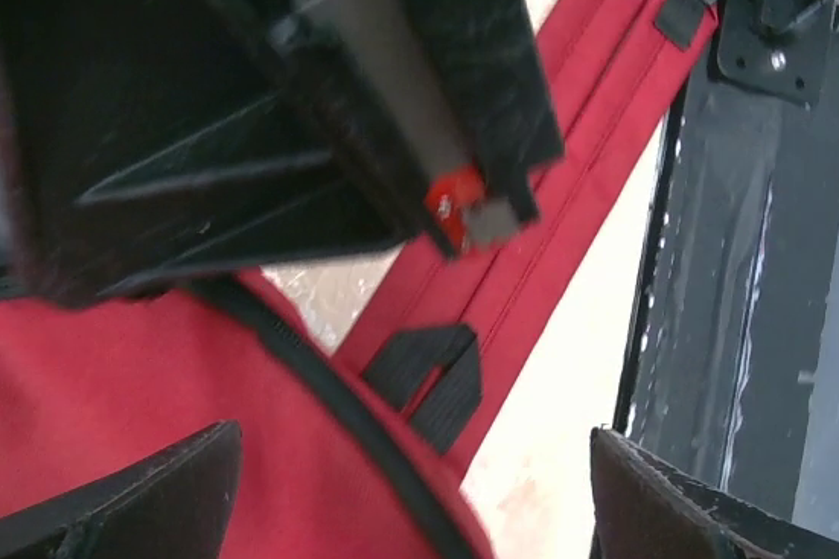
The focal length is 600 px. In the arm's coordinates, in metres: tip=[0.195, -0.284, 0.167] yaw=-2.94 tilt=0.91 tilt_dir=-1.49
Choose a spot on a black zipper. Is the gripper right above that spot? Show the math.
Black zipper: pixel (224, 294)
Spot straight below the gripper: (382, 410)
Offset right in the image ≈ -0.064 m
Offset up in the image ≈ 0.047 m
Image right, in the arm's axes = (cos(yaw), sin(yaw)) = (cos(-2.94), sin(-2.94)) = (-0.980, -0.200)
Image up, in the arm's axes = (-sin(yaw), cos(yaw)) = (0.200, -0.980)
Move = offset right * image right + offset up * image up = -0.064 * (-0.980, -0.200) + 0.047 * (0.200, -0.980) = (0.072, -0.033) m
New position = tip + move = (0.195, -0.284) + (0.072, -0.033) = (0.267, -0.317) m
Distance to move = sqrt(0.072^2 + (-0.033)^2) = 0.079 m
Lined up (within 0.02 m)? 0.079 >= 0.02, so no
